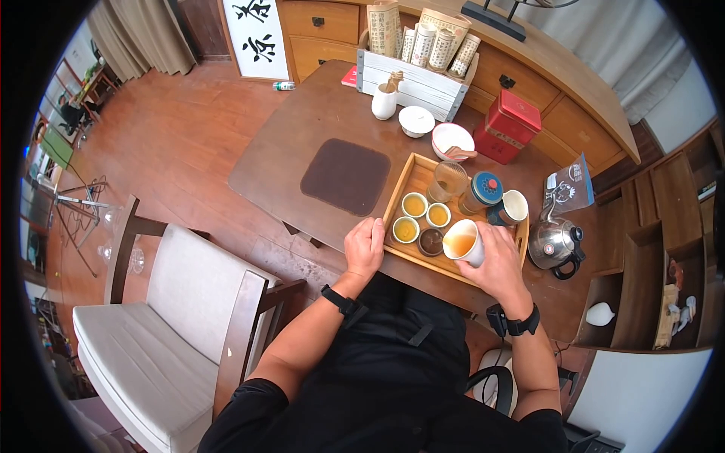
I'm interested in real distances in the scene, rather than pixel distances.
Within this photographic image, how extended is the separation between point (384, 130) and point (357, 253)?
352 millimetres

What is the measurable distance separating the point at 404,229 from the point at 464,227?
0.438 feet

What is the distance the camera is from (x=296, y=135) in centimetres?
57.1

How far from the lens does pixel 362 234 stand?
0.440 meters

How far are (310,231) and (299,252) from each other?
0.633 meters

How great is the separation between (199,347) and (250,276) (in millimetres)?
475

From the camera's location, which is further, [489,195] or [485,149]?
[485,149]

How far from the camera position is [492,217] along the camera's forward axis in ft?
1.651

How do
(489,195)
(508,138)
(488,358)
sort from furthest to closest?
(488,358) → (508,138) → (489,195)

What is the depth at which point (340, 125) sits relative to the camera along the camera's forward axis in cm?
59.0

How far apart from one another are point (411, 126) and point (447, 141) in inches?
4.50

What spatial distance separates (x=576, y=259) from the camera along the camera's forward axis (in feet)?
1.340

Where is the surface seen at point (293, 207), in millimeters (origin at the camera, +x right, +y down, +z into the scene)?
(-198, -38, 521)

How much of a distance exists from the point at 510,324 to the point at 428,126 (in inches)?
18.92

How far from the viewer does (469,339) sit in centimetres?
104.8

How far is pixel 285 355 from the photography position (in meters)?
0.319

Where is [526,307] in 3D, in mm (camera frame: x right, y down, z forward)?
(252, 142, 319)

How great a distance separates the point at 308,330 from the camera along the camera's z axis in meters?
0.360

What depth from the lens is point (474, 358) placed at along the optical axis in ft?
3.278

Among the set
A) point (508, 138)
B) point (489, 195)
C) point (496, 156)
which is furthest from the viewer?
point (496, 156)

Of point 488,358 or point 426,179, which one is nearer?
point 426,179

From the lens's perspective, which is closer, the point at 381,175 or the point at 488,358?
the point at 381,175

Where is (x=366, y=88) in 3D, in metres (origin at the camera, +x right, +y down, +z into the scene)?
(-0.034, -0.394, 0.598)
